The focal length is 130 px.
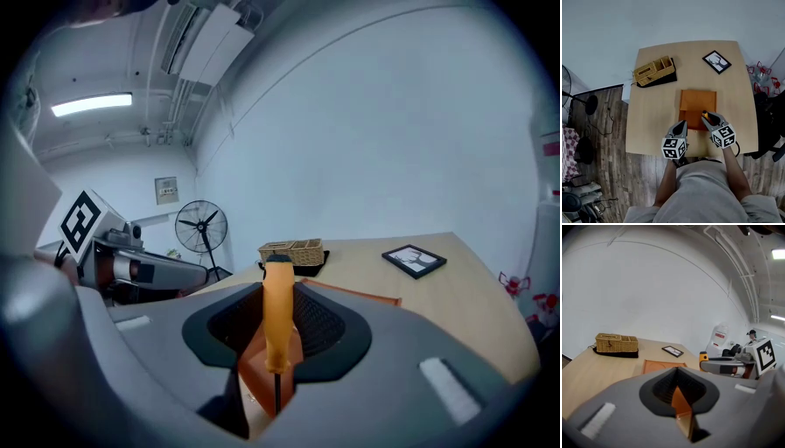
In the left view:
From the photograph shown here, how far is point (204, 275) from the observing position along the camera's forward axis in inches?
4.98

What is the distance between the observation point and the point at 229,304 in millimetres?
63

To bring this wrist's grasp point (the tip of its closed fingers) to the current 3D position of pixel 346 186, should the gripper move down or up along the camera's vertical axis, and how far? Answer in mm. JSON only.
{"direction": "up", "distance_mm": 243}

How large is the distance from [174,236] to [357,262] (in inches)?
116.06

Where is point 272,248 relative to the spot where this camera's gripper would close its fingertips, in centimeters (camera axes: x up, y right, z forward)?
(-8.6, -3.5, 51.1)

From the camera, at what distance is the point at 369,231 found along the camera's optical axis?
666mm

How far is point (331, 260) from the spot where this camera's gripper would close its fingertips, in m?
0.54

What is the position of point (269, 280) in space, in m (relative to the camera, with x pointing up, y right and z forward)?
(-0.047, -0.009, 0.097)

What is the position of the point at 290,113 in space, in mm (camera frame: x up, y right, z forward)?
(788, 64, 832)

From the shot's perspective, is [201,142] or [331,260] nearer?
[331,260]

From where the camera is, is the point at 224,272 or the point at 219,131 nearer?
the point at 219,131

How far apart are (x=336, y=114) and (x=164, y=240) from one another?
3.08 m

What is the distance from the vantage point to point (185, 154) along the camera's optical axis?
94.33 inches

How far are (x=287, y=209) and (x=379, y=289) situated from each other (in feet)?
2.74

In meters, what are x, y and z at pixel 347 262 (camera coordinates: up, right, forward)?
(-0.178, 0.278, 0.507)

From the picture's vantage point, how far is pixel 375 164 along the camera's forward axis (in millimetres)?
573

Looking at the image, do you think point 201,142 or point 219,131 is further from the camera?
point 201,142

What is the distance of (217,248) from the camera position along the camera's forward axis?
95.40 inches

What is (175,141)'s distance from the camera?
7.190 ft

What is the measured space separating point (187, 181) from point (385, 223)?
3.28 meters

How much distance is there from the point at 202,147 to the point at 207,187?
2.641 feet

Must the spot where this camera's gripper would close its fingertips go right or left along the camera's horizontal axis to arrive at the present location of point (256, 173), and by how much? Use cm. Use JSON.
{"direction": "left", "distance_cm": 23.8}

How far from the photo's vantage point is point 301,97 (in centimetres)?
73.6

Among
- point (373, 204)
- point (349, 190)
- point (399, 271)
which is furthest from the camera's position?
point (349, 190)

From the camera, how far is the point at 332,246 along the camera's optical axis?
0.71m

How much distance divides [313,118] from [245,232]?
1343mm

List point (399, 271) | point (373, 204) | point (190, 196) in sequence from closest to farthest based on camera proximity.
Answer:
1. point (399, 271)
2. point (373, 204)
3. point (190, 196)
